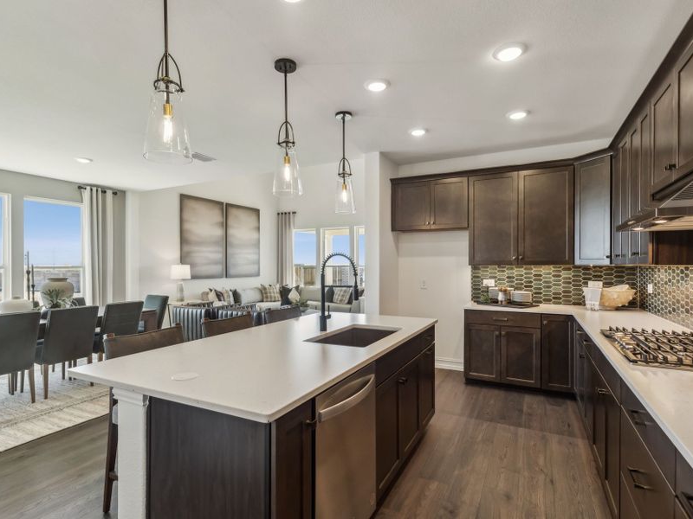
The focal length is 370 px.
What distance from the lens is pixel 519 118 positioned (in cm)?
339

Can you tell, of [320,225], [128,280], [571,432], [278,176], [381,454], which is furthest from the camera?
[320,225]

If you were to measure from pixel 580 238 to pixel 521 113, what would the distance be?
1.45 m

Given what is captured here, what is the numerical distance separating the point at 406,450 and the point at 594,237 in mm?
2762

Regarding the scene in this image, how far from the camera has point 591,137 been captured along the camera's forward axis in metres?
3.95

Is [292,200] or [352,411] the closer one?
[352,411]

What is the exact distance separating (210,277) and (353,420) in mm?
6761

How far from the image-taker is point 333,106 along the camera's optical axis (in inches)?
121

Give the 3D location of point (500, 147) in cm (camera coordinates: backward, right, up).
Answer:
(-427, 174, 127)

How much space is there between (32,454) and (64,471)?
466 mm

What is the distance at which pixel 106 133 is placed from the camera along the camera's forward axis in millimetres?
3622

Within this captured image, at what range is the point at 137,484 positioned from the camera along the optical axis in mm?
1487

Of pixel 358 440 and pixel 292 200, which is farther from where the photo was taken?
pixel 292 200

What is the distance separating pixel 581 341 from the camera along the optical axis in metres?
3.05

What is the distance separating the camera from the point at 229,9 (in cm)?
187

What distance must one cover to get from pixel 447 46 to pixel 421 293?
321 cm

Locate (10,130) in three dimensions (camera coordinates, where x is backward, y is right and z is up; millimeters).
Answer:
(-3504, -3172, 1223)

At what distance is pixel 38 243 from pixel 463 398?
625cm

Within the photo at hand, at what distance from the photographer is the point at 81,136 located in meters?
3.69

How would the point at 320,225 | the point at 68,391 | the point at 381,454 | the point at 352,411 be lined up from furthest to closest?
the point at 320,225
the point at 68,391
the point at 381,454
the point at 352,411

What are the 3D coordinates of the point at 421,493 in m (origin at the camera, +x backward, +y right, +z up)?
(-2.24, 0.45, -1.40)

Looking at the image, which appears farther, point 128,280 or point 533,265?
point 128,280

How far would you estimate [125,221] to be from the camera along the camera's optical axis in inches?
255
